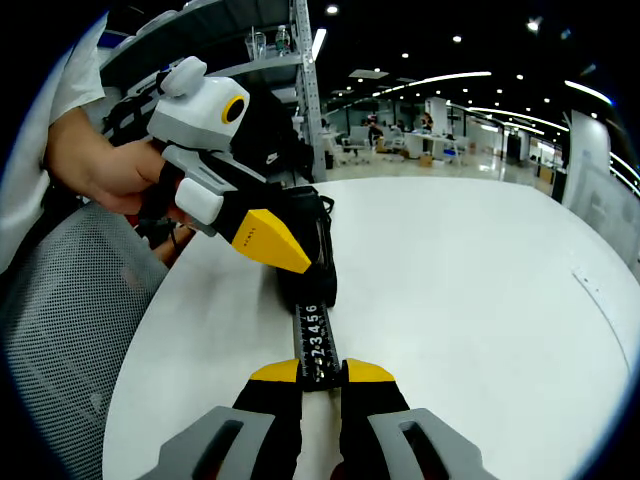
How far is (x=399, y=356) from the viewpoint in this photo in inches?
5.28

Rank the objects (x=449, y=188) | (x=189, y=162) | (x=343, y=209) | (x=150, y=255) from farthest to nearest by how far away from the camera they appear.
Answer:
(x=449, y=188) > (x=343, y=209) > (x=150, y=255) > (x=189, y=162)

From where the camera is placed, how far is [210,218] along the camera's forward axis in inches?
4.56

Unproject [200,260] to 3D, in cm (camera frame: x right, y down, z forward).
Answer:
(-17.6, 0.9, 27.0)

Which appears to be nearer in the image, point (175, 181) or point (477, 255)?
point (175, 181)

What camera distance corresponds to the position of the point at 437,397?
0.10m

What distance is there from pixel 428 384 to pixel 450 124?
6.18m

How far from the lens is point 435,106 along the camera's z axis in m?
3.97

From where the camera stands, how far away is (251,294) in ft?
0.67

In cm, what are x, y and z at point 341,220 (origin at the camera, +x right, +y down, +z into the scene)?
(2.9, -5.3, 32.9)

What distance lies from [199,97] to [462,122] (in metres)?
6.21

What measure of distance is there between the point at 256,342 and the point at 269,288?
0.07 metres

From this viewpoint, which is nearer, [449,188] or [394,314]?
[394,314]

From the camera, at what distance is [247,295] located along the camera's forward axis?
8.02 inches

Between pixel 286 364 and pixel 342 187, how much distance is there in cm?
44.9

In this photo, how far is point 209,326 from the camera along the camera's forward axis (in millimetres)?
170

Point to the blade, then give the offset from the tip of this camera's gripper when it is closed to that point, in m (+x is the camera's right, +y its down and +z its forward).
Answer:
(315, 335), offset (-0.009, -0.009, 0.005)

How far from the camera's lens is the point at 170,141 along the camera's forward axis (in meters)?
0.10
